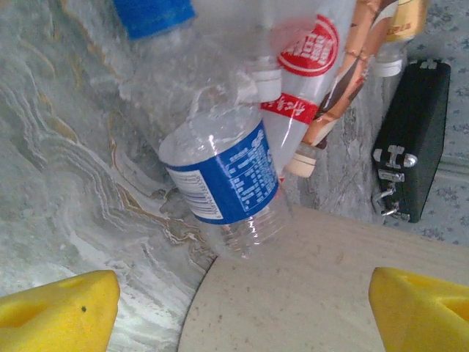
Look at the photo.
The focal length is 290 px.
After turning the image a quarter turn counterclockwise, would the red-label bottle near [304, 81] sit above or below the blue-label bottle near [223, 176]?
above
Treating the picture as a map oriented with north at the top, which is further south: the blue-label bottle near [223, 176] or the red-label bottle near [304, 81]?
the blue-label bottle
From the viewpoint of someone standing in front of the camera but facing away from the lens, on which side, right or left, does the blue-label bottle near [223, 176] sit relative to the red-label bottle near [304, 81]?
left
